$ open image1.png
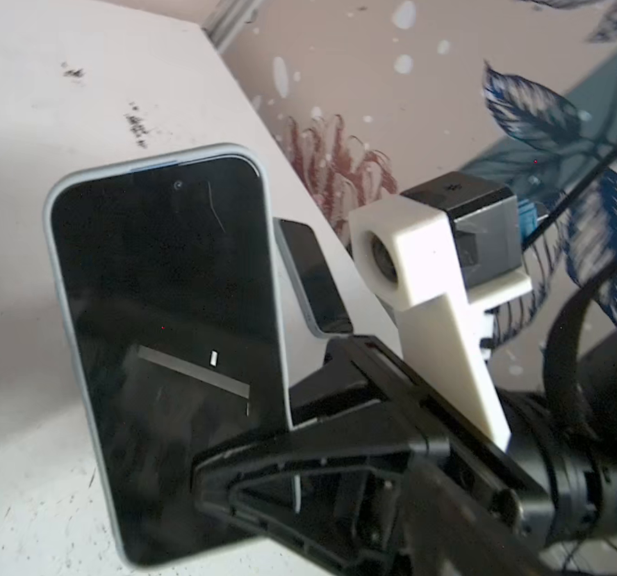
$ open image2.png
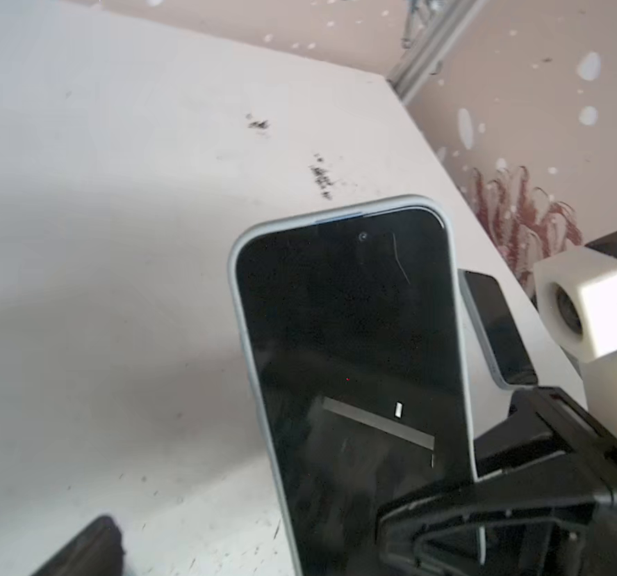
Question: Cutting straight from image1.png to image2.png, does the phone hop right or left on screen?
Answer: right

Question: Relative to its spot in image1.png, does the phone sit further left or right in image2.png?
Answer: right

